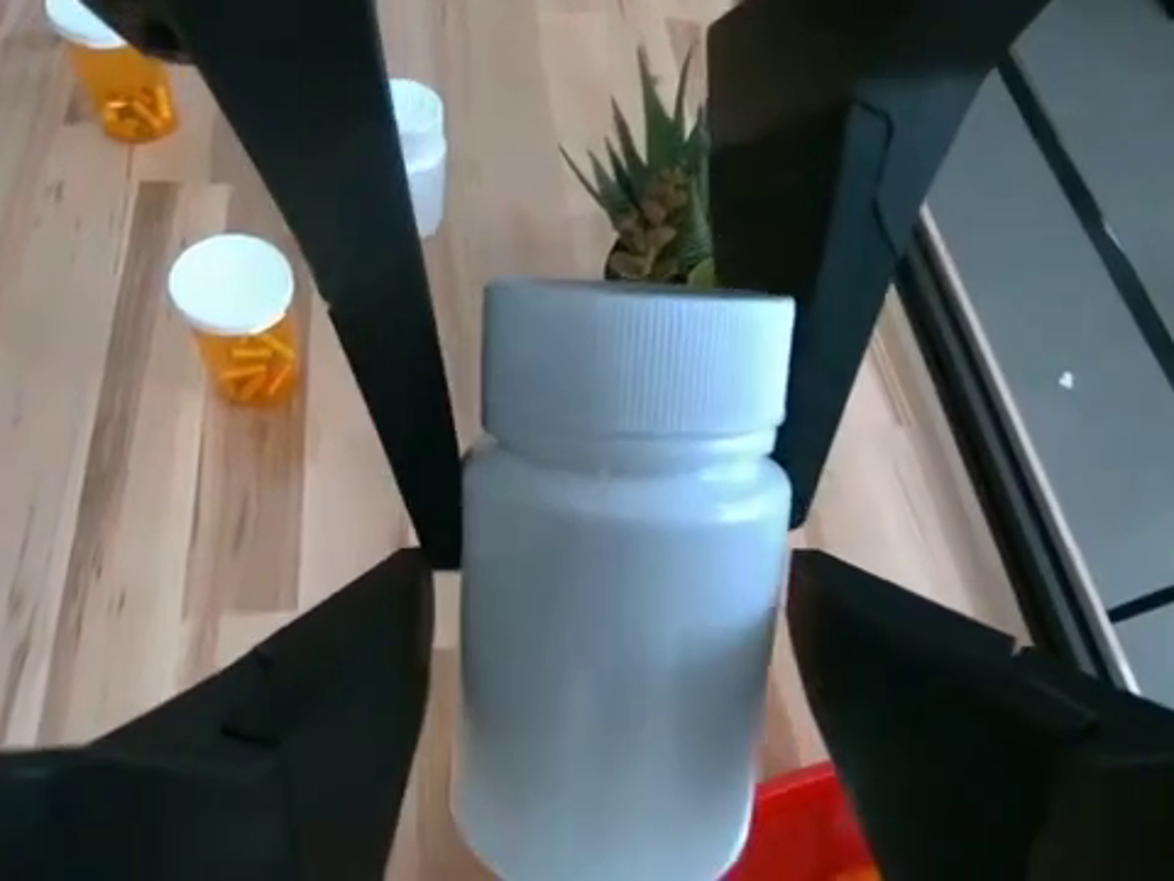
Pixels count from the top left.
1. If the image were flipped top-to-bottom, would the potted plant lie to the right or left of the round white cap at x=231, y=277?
right
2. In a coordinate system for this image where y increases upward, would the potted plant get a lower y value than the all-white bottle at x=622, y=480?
no
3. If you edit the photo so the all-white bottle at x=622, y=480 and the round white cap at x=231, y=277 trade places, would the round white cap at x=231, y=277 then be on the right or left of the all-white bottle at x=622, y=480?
right
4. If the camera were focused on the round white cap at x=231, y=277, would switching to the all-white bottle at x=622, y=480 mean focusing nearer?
yes
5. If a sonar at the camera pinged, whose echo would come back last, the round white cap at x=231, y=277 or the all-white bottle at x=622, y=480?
the round white cap
